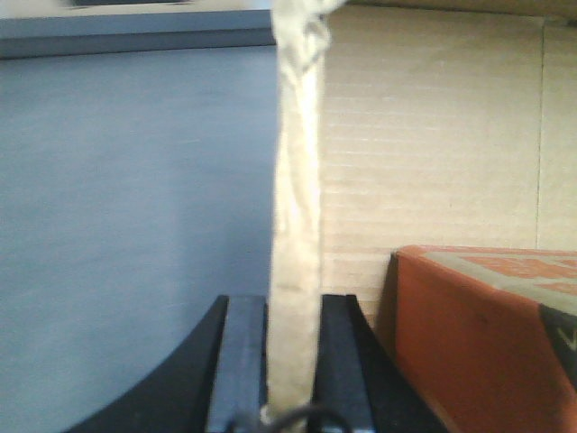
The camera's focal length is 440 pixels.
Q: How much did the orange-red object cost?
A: I can't tell its price from the photo.
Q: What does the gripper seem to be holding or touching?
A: A pale, cream-coloured strip or edge
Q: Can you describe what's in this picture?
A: A close-up view shows dark gripper fingers around a pale, upright strip, with a smooth blue-grey surface on the left and tan cardboard with an orange-red box-like object on the right.
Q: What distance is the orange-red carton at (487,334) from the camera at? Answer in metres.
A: 0.131m
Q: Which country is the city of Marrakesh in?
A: Marrakesh is in Morocco.
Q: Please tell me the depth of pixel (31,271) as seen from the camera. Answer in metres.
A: 0.501m
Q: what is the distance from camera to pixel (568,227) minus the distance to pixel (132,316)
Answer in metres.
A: -0.220m
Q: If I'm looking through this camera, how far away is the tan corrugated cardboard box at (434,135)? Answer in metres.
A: 0.258m
